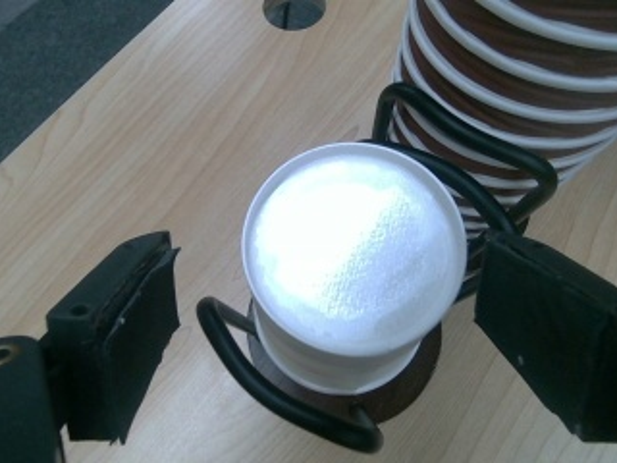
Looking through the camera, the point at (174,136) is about 287mm away.
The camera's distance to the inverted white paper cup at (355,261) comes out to 108mm.
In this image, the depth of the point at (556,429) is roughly 226mm.
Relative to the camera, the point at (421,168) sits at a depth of 112mm.
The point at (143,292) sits 78mm from the camera.
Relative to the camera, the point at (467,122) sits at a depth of 140mm.
